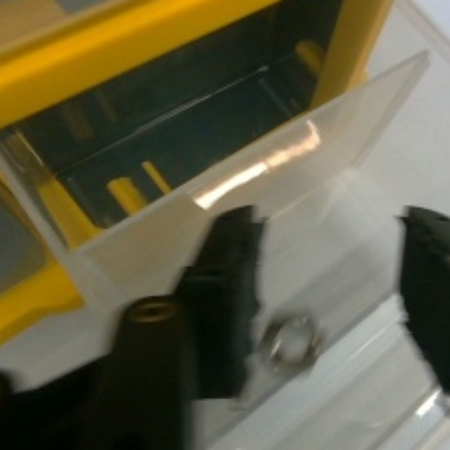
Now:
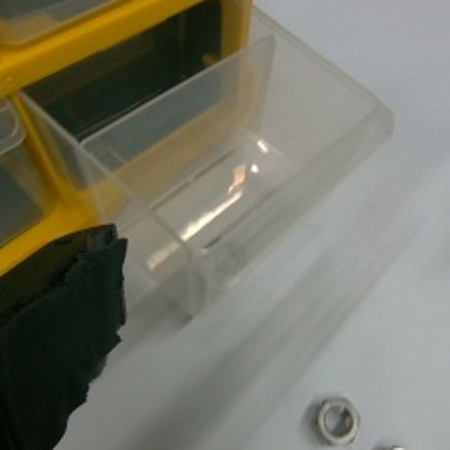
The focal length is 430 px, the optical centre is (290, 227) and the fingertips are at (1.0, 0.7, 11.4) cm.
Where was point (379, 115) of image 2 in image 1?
out of view
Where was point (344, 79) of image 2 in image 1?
out of view
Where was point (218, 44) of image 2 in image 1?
[327, 32]
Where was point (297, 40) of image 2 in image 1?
out of view
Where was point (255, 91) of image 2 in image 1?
[373, 121]
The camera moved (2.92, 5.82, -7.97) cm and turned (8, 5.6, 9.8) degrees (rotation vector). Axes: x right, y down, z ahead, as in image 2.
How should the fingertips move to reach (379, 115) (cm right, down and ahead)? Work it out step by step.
In image 1: out of view, so can't triangulate
Estimated depth ≈ 19.7 cm
Right of the camera = (x − centre x) × depth ÷ focal length = (379 − 290) × 19.7 ÷ 430 = 4.1 cm
Down from the camera = (y − centre y) × depth ÷ focal length = (115 − 227) × 19.7 ÷ 430 = -5.1 cm
From the fingertips = (right, down, depth) − fingertips = (4.1, -5.1, 19.7) − (1.0, 0.7, 11.4) = (3.1, -5.8, 8.3) cm
If I closed now, would that point be between the fingertips? no
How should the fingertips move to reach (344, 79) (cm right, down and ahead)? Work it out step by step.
In image 1: out of view, so can't triangulate
Estimated depth ≈ 20.8 cm
Right of the camera = (x − centre x) × depth ÷ focal length = (344 − 290) × 20.8 ÷ 430 = 2.6 cm
Down from the camera = (y − centre y) × depth ÷ focal length = (79 − 227) × 20.8 ÷ 430 = -7.2 cm
From the fingertips = (right, down, depth) − fingertips = (2.6, -7.2, 20.8) − (1.0, 0.7, 11.4) = (1.6, -7.9, 9.4) cm
If I closed now, would that point be between the fingertips? no
